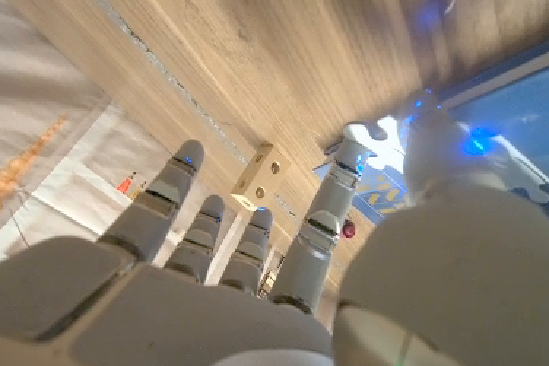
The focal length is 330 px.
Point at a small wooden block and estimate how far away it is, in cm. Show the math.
Location: (265, 172)
Edge pixels: (245, 208), (280, 154)
Size in the image = sqrt((280 - 245)^2 + (208 - 154)^2) = 64 px
Actual size: about 6.2 cm
Depth = focal length * actual size / size in the image = 330 * 6.2 / 64 = 32.0 cm
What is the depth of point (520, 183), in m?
0.154
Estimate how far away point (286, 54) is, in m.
0.207
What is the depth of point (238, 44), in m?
0.225
